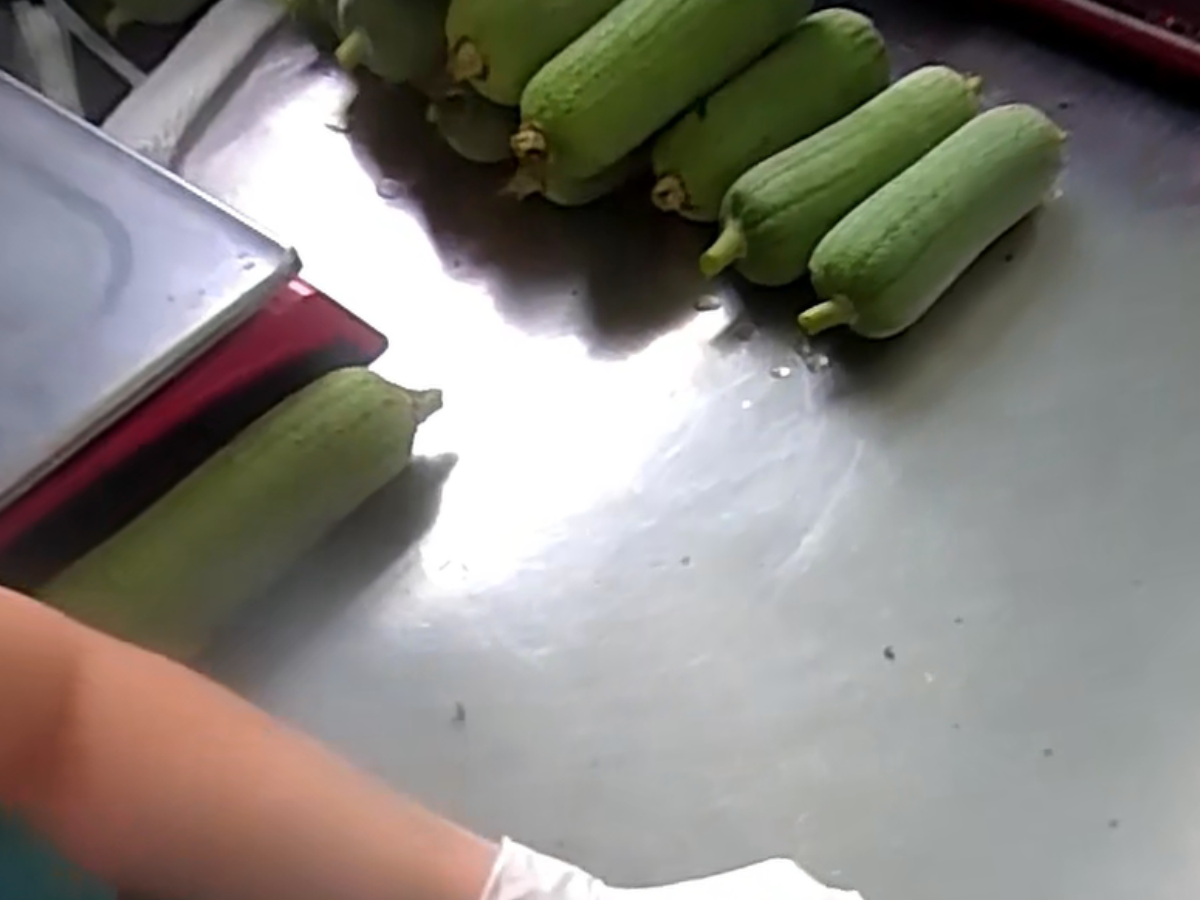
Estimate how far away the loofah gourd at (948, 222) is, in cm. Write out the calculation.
Edge pixels: (810, 335), (1044, 114)
Physical size: about 18.3 cm
Apparent size = sqrt((1044 - 810)^2 + (335 - 114)^2) = 322 px
Focal length: about 1000 px
Distance from the camera = focal length * physical size / apparent size = 1000 * 18.3 / 322 = 56.8 cm
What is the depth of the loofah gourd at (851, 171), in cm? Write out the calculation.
Edge pixels: (714, 276), (943, 65)
Physical size: about 18.4 cm
Apparent size = sqrt((943 - 714)^2 + (276 - 65)^2) = 311 px
Distance from the camera = focal length * physical size / apparent size = 1000 * 18.4 / 311 = 59.2 cm
